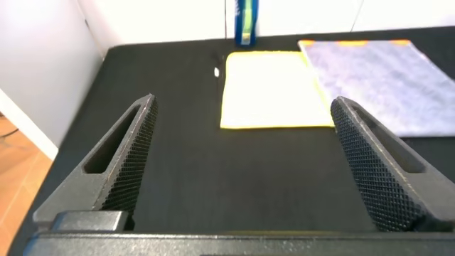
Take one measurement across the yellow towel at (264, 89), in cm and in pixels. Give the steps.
Actual size ~ 22.6 cm
Opposite edges: (223, 90), (320, 88)
Size in the image = sqrt((320 - 223)**2 + (90 - 88)**2) = 97 px
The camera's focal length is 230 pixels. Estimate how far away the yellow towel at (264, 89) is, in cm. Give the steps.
Depth = focal length * actual size / size in the image = 230 * 22.6 / 97 = 53.6 cm
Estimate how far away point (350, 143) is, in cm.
10.3
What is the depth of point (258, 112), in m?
0.49
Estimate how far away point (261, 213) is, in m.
0.34
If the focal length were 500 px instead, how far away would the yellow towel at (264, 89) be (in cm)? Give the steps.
Depth = focal length * actual size / size in the image = 500 * 22.6 / 97 = 116.5 cm
